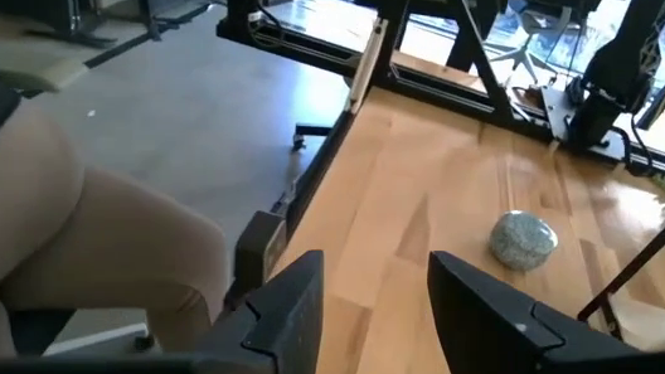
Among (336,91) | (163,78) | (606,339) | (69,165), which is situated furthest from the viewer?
(336,91)

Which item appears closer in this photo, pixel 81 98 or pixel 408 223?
pixel 408 223

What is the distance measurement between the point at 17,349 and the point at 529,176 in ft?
2.611

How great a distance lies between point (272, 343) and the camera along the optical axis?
6.0cm

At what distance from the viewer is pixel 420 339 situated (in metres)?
0.343

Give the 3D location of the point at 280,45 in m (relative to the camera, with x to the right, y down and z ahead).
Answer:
(-0.089, -0.241, 0.701)

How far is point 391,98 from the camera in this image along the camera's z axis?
66.1cm

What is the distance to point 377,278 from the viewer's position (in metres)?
0.383

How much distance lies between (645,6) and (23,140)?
0.815m

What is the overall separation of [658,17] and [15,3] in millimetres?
2780

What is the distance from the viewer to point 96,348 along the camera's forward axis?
39.32 inches

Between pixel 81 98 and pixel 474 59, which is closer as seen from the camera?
pixel 474 59

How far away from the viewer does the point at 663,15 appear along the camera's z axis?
50.1 centimetres

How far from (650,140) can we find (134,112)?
1.868 meters

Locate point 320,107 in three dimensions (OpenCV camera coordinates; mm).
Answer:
(-60, -418, 2157)

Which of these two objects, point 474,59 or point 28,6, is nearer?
point 474,59

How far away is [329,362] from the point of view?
31.3cm

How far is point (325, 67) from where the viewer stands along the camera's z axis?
27.46 inches

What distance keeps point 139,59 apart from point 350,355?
231.1 centimetres

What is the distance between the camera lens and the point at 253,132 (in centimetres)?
189.4

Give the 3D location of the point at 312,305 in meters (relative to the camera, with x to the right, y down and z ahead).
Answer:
(-0.004, 0.025, 0.084)

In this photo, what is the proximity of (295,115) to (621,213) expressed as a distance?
167.6 cm

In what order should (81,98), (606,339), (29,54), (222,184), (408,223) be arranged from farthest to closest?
(81,98), (222,184), (29,54), (408,223), (606,339)
